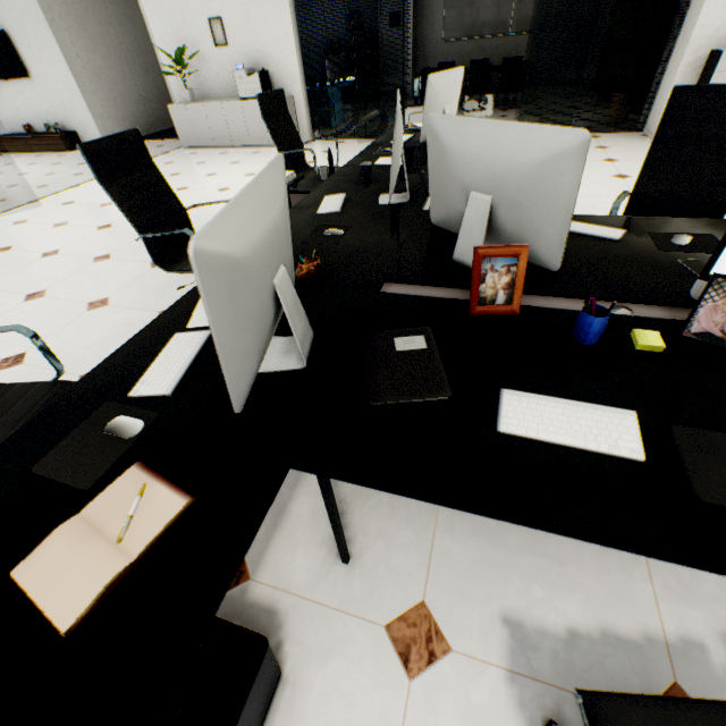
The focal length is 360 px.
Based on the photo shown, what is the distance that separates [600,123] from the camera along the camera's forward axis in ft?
22.2

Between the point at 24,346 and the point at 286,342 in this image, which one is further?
the point at 24,346

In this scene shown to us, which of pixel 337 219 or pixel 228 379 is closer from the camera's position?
pixel 228 379

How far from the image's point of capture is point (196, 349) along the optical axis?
120cm

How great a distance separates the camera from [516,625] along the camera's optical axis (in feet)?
3.96

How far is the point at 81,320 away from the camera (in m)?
2.88

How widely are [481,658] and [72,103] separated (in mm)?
12384

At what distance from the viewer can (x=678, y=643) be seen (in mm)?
1141

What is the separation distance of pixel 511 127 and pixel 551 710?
1.75m

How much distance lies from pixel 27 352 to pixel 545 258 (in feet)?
11.0

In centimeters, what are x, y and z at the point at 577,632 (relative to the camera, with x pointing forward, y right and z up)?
(118, 70, -88)

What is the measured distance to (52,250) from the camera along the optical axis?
13.4 ft

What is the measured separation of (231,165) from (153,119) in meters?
5.84

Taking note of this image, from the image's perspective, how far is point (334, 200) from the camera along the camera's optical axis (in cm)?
225

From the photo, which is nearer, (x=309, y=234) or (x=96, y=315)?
(x=309, y=234)

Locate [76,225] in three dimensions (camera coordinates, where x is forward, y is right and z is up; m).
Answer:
(4.66, -3.67, 1.77)

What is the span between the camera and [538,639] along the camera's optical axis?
1.18 m

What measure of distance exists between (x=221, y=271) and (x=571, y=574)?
1.51m

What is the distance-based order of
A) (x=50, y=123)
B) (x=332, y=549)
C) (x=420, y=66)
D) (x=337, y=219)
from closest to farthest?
1. (x=332, y=549)
2. (x=337, y=219)
3. (x=50, y=123)
4. (x=420, y=66)

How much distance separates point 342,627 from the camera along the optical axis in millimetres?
1238

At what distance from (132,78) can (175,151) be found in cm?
352

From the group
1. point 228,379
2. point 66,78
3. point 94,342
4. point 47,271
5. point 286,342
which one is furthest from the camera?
point 66,78

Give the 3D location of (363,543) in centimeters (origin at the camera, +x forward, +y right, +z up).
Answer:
(144, 0, -72)
